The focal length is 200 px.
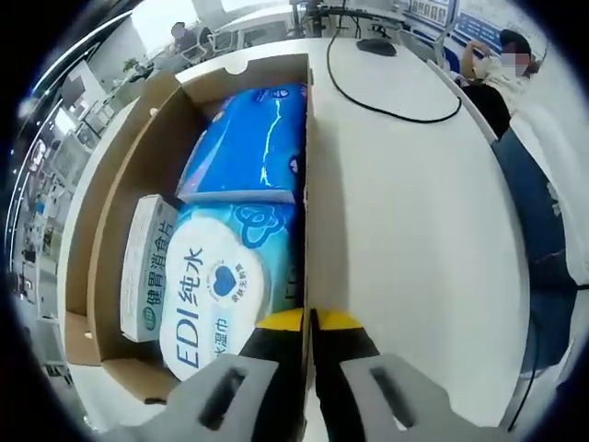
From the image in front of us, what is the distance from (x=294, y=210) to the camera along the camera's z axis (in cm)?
11.9

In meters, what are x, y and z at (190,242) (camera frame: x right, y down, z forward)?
(-0.071, 0.011, 0.105)

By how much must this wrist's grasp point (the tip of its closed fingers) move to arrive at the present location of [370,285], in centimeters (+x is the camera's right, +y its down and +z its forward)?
(5.4, -0.2, 2.1)

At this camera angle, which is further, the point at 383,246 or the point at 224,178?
the point at 383,246

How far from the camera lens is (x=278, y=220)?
0.375ft

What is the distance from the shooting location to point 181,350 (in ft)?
0.27

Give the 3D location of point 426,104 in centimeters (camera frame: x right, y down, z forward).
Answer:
(19.3, -19.2, 22.2)

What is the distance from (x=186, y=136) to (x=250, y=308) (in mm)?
195

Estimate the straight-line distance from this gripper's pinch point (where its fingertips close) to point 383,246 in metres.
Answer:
0.08

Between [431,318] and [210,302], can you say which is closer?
[210,302]

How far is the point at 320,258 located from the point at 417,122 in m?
0.22

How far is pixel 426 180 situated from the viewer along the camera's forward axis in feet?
0.57

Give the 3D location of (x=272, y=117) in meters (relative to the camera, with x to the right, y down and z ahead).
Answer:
(-0.026, -0.086, 0.137)

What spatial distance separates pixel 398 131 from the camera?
201mm

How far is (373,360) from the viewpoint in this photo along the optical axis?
61mm

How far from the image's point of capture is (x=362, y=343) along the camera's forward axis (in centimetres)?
7.5

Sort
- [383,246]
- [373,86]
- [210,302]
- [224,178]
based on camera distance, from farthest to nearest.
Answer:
1. [373,86]
2. [383,246]
3. [224,178]
4. [210,302]

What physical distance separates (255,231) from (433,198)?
0.558 feet

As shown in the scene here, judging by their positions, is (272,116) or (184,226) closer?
(184,226)

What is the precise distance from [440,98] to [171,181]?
0.42 m

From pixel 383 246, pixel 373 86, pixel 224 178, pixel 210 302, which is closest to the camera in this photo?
pixel 210 302

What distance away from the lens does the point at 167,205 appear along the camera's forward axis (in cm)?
12.9

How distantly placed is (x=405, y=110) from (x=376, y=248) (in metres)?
0.21

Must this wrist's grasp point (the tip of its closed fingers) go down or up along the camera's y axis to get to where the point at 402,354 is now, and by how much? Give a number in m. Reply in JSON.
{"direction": "down", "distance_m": 0.056}

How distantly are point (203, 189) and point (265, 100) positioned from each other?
9.7 cm

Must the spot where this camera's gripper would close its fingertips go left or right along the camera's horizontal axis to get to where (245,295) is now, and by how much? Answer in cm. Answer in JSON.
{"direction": "left", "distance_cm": 2.8}

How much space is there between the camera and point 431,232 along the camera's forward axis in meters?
0.15
